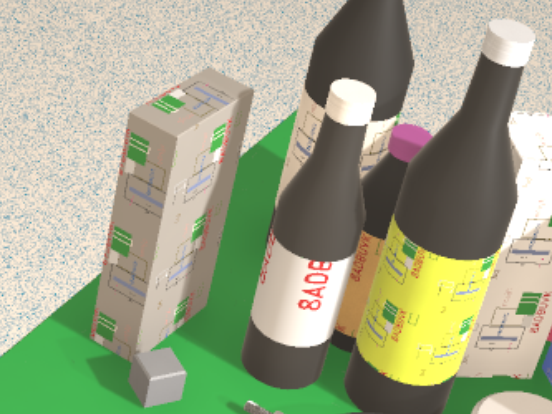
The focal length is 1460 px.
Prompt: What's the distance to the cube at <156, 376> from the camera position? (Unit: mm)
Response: Roughly 985 mm.

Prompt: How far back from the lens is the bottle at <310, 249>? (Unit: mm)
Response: Roughly 970 mm.

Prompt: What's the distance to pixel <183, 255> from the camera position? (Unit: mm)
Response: Roughly 1017 mm.

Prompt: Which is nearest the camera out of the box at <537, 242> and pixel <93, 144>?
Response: The box at <537, 242>.

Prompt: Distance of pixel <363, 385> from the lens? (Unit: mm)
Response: Roughly 1027 mm.

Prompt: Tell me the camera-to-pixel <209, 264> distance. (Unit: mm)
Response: Roughly 1066 mm.

